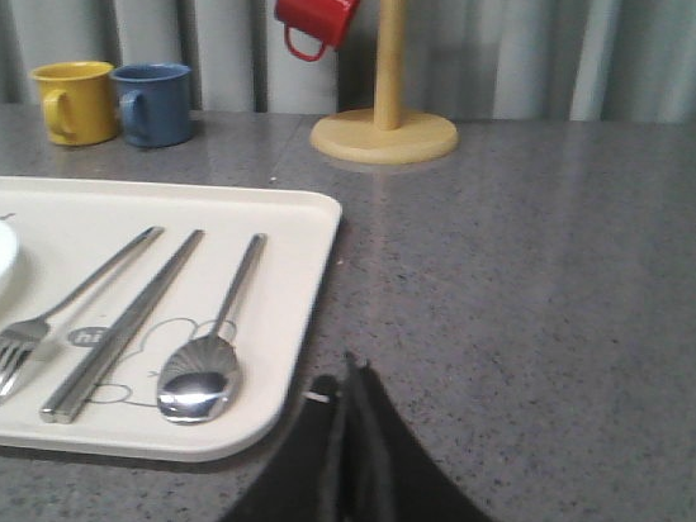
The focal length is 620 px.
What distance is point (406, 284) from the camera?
384mm

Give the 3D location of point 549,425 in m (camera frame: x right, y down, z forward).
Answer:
(0.088, 0.072, 0.279)

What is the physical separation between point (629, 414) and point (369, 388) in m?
0.223

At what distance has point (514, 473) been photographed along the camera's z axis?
0.840 ft

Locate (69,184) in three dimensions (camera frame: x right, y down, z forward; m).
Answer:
(-0.222, -0.061, 0.495)

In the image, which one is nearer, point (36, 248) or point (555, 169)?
point (36, 248)

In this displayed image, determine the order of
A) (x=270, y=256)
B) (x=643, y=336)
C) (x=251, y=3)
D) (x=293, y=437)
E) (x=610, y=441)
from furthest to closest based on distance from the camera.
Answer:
(x=251, y=3) > (x=270, y=256) > (x=643, y=336) > (x=610, y=441) > (x=293, y=437)

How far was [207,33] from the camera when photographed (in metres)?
0.686

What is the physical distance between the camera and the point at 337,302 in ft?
1.205

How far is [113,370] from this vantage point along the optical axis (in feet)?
1.019

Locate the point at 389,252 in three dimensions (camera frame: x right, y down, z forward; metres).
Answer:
(0.028, -0.006, 0.421)

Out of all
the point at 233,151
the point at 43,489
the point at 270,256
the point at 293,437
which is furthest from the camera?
the point at 233,151

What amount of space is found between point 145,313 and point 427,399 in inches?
6.50

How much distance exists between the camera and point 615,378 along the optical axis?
1.010 feet

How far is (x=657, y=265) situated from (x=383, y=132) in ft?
0.969

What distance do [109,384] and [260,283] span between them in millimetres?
112

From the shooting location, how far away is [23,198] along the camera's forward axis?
1.611 ft

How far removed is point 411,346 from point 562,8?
0.476m

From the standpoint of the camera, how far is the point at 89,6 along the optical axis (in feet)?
2.272

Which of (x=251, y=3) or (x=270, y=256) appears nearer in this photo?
(x=270, y=256)

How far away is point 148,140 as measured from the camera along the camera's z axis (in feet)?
1.980

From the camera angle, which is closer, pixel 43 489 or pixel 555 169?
pixel 43 489

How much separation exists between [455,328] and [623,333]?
88 mm
